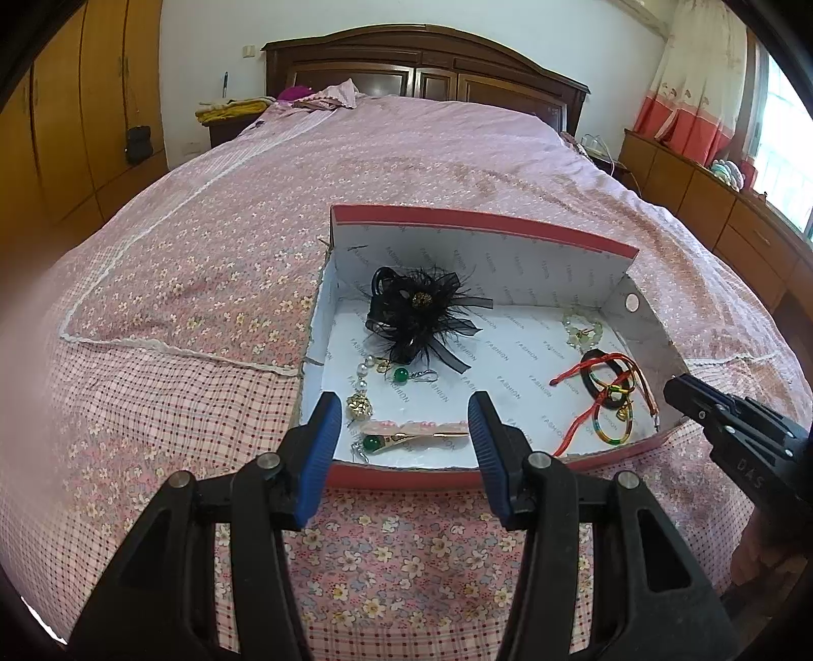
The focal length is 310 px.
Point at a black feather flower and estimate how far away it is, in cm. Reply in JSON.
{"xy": [414, 318], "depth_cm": 20.5}
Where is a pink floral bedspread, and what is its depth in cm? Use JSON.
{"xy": [407, 168], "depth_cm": 54.2}
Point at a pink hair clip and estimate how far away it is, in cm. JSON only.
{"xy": [417, 432], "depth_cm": 16.9}
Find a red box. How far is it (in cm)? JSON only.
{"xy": [402, 477], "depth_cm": 13.1}
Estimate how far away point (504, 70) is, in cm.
136.6
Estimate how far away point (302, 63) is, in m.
1.285
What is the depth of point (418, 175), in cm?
51.8
